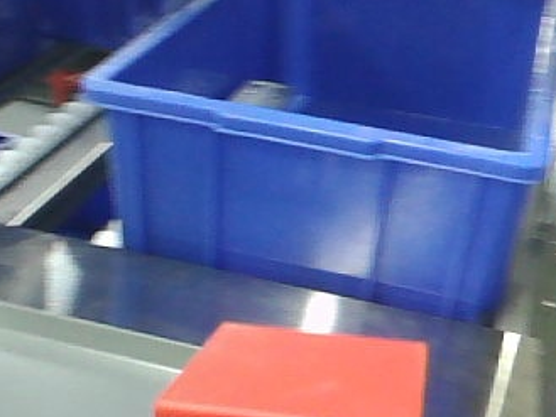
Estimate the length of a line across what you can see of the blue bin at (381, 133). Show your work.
Physical span ~ 33.4 cm
Edges: (87, 88), (547, 159)
Span in pixels = sqrt((547 - 87)**2 + (159 - 88)**2) = 465 px
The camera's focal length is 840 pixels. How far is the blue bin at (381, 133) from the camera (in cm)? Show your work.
Distance from the camera = focal length * physical span / span in pixels = 840 * 33.4 / 465 = 60.3 cm
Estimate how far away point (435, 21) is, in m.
0.939
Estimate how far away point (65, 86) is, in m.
1.053
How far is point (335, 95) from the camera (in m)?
1.009
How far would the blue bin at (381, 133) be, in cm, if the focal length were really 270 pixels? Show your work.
Distance from the camera = focal length * physical span / span in pixels = 270 * 33.4 / 465 = 19.4 cm
